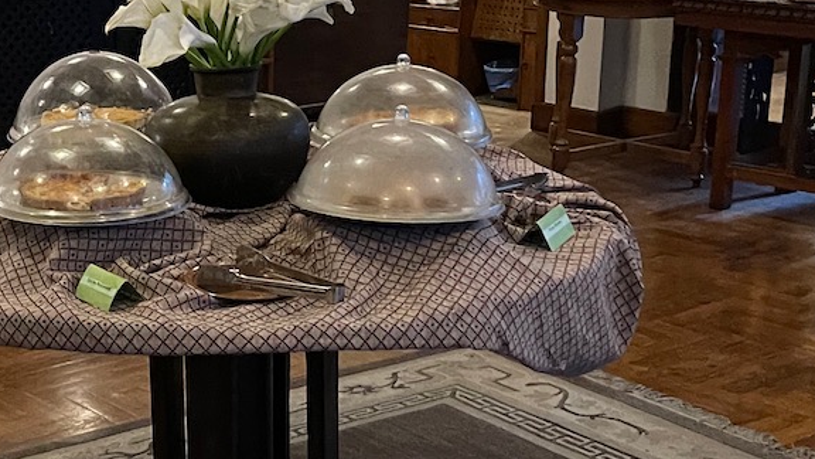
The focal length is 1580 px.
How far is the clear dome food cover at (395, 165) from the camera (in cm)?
240.0
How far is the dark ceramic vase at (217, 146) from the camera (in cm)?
257.2
